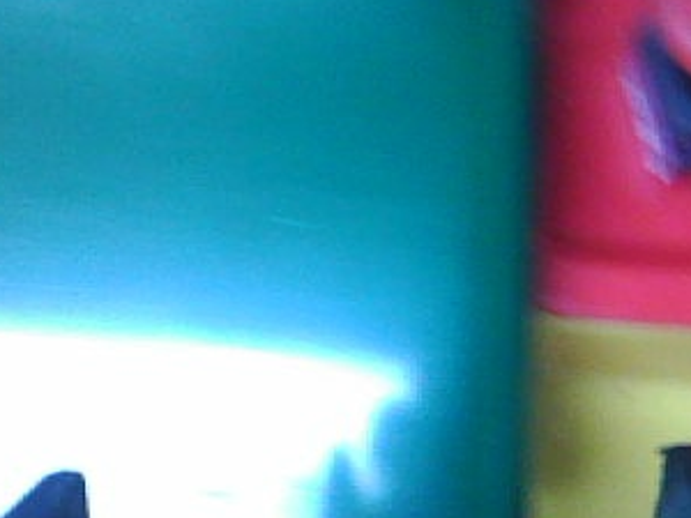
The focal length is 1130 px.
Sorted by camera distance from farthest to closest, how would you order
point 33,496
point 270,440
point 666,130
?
point 666,130, point 270,440, point 33,496

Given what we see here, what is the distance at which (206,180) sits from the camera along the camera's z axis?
0.249m

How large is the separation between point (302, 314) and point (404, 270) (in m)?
0.024

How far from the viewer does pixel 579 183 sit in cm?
30.8

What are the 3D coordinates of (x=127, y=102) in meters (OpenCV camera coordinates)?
(-0.048, -0.035, 0.253)

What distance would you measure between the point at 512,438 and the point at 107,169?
10.5 centimetres

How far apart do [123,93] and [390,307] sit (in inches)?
3.01

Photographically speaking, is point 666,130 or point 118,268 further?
point 666,130

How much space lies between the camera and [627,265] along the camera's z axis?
27.7 centimetres

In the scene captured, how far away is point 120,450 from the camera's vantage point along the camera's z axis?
24.3cm

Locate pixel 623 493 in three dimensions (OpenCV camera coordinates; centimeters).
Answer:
(7.3, 6.2, 29.8)

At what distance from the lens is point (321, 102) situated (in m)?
0.248

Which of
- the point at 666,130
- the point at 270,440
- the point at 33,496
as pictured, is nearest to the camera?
the point at 33,496

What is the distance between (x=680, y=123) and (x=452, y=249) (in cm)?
7.2

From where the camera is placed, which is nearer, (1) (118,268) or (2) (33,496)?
(2) (33,496)

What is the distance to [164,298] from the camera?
0.246 metres

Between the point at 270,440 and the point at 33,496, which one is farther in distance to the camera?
the point at 270,440

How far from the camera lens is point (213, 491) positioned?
24.0 centimetres

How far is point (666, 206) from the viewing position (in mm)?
305

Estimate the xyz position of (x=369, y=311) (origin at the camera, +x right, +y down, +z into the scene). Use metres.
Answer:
(0.005, 0.011, 0.241)

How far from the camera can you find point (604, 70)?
0.313 meters

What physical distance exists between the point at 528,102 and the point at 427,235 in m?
0.038

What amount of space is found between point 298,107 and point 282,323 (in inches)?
1.88
